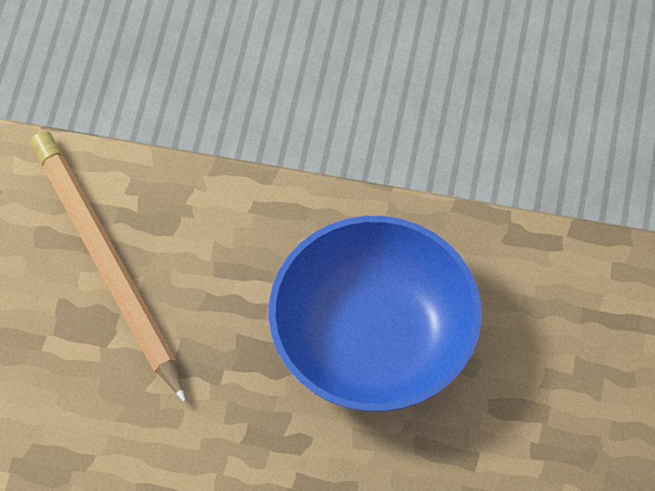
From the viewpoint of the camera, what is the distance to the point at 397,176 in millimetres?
1866

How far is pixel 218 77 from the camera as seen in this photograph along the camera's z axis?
1.92 m

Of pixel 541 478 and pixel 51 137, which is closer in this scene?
pixel 541 478

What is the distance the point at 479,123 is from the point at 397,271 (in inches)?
43.34

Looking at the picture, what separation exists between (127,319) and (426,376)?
13.1cm

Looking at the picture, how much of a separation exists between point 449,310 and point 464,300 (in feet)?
0.04

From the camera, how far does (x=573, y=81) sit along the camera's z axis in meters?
1.91

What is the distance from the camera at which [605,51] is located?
192.8cm

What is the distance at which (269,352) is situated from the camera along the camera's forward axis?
31.42 inches

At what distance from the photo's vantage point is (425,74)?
1918 millimetres

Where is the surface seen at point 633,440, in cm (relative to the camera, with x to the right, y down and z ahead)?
(12.9, 8.2, 78.0)

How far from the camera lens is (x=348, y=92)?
190.9 cm

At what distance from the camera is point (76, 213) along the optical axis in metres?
0.82

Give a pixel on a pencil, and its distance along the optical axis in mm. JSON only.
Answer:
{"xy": [107, 260], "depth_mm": 806}

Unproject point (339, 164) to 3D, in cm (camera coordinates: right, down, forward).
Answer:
(1.2, -8.2, 187.2)

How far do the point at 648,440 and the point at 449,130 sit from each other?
1126mm
